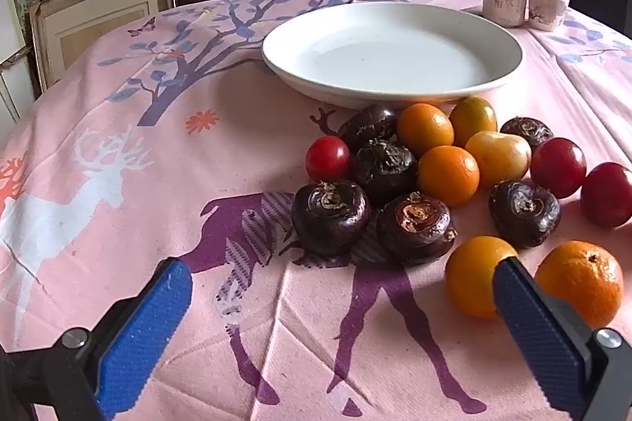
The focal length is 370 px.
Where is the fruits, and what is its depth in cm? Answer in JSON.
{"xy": [441, 178], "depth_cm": 20.0}
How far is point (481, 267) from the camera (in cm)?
14.5
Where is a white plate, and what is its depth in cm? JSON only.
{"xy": [392, 53], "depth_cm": 37.9}
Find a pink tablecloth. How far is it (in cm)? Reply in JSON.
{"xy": [109, 242], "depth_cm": 20.2}
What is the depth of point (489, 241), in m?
0.155
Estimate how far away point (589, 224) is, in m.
0.188
